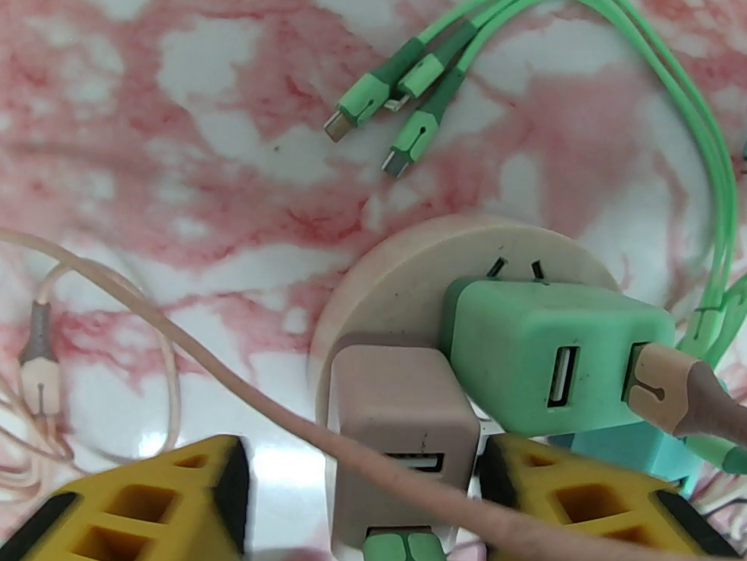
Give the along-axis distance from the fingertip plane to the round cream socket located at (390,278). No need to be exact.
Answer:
Approx. 4 centimeters
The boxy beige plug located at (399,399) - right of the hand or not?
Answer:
Yes
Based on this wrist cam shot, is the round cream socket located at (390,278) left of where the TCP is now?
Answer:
No
